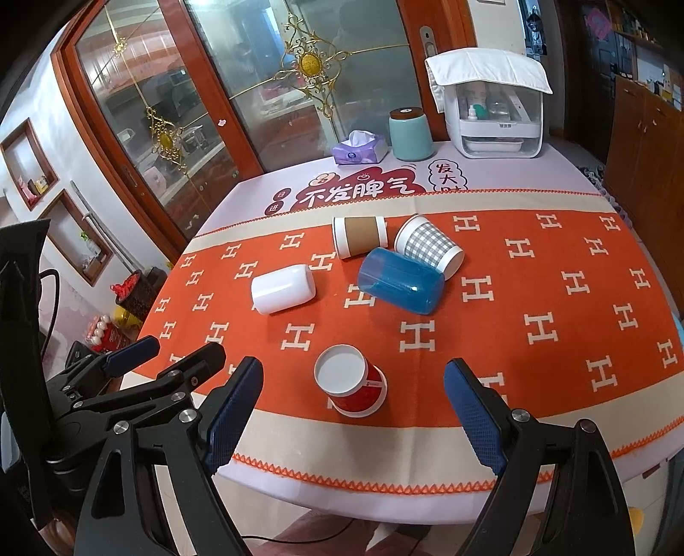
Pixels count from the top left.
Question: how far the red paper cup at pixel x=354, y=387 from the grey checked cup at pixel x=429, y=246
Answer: 0.219 m.

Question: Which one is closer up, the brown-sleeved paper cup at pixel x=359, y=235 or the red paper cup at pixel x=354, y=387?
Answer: The red paper cup.

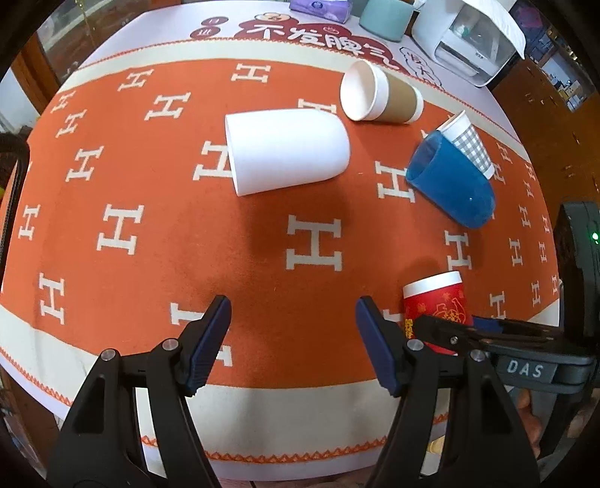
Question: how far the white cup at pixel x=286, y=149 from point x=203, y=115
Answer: 0.129 m.

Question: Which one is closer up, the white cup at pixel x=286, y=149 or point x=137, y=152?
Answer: The white cup at pixel x=286, y=149.

